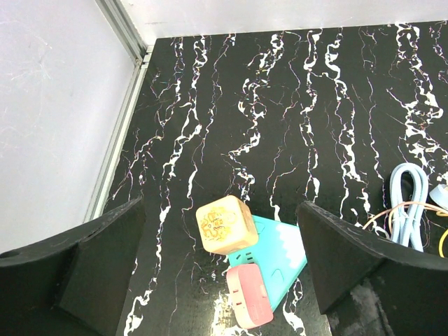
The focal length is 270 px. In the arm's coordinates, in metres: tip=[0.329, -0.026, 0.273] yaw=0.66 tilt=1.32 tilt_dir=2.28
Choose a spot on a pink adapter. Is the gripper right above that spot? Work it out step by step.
Pink adapter: pixel (250, 304)
Going straight down, the gripper lands at: (253, 261)
Offset right in the image ≈ -0.002 m
Offset up in the image ≈ -0.049 m
Image right, in the arm's axes = (cos(yaw), sin(yaw)) = (cos(0.66), sin(0.66)) = (0.790, 0.613)
Image up, in the arm's axes = (-sin(yaw), cos(yaw)) = (-0.613, 0.790)
Move = offset right × image right + offset up × image up = -0.002 × (0.790, 0.613) + (-0.049) × (-0.613, 0.790) = (0.028, -0.040) m
New position = tip + move = (0.329, -0.026) + (0.028, -0.040) = (0.357, -0.066) m
Distance to move = √(0.028² + (-0.040)²) = 0.049 m
Lined up (within 0.02 m)? 0.049 ≥ 0.02, so no
